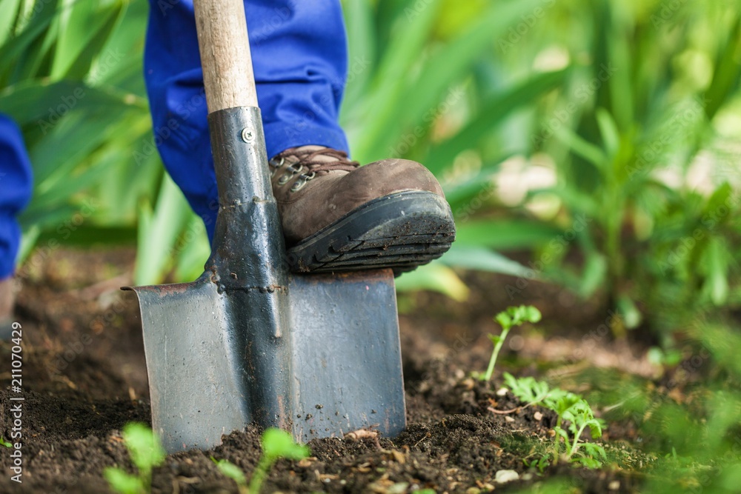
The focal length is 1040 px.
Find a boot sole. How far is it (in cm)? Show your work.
Location: (380, 236)
Edges: (288, 260), (451, 217)
Size in the image = √((451 - 288)² + (260 - 217)²) = 169 px
Real size ≈ 13.3 cm
Distance from the camera = focal length · real size / size in the image = 1040 · 13.3 / 169 = 81.8 cm
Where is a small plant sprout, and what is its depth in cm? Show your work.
Location: (565, 414)
Edges: (505, 372), (599, 466)
Size in the image = √((599 - 505)² + (466 - 372)²) = 133 px
Real size ≈ 10.5 cm
Distance from the camera = focal length · real size / size in the image = 1040 · 10.5 / 133 = 82.1 cm
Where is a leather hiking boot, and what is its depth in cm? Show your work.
Location: (359, 211)
Edges: (274, 193), (455, 232)
Size in the image = √((455 - 274)² + (232 - 193)²) = 185 px
Real size ≈ 14.7 cm
Distance from the camera = focal length · real size / size in the image = 1040 · 14.7 / 185 = 82.6 cm
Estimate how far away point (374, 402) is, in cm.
88.8
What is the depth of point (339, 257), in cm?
83.7
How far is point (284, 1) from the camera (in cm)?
96.2
